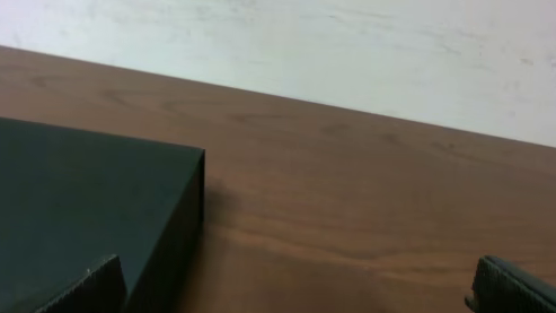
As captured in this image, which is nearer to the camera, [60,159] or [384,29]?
[60,159]

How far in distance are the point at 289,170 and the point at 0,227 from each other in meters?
0.286

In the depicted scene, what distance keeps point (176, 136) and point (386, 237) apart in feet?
0.929

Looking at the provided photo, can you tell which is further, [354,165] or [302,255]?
[354,165]

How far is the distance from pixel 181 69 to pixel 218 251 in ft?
1.274

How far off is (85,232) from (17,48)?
1.943ft

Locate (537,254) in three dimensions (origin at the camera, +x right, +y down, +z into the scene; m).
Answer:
(0.267, 0.101, 0.362)

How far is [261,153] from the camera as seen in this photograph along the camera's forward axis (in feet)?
1.524

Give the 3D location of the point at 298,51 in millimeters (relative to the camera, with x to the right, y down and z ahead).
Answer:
(33, -164, 570)

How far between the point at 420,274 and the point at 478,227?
116 millimetres

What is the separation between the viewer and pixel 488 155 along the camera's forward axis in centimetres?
53.3

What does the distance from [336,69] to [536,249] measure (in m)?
0.360

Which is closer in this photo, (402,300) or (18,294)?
(18,294)

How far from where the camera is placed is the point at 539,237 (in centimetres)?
38.7

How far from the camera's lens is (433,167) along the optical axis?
48.5 centimetres

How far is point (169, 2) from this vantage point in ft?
1.850

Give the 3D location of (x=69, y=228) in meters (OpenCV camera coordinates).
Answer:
(-0.121, 0.042, 0.218)

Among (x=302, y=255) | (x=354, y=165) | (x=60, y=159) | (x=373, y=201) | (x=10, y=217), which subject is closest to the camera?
(x=10, y=217)

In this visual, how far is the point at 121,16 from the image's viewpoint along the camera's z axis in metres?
0.587

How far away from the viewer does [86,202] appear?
23.8 cm

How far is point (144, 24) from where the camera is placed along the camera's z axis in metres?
0.588

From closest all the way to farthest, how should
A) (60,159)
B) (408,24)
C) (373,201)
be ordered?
(60,159), (373,201), (408,24)

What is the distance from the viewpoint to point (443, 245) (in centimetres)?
35.9
